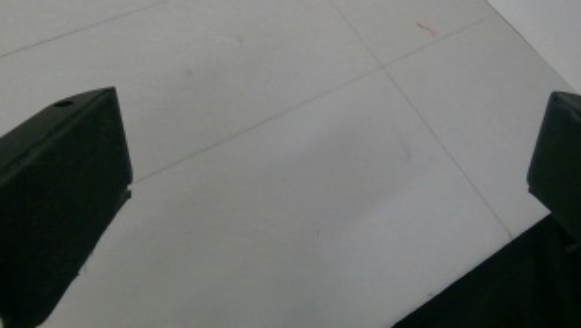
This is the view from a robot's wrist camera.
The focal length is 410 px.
The camera sees pixel (349,89) at a depth of 21 cm.
In camera coordinates, pixel (390,238) has a depth of 18 cm.
In this image, the depth of pixel (150,64) is roughly 20 cm.
From the viewpoint of this photo, pixel (263,111) is 20 cm away.
From where the picture was taken, pixel (362,147) is about 19 cm away.
Pixel (34,102) sits 19 cm from the camera.
Pixel (205,64) has a depth from the camera of 20 cm.
distance from pixel (150,64) to pixel (390,238) is roughly 14 cm
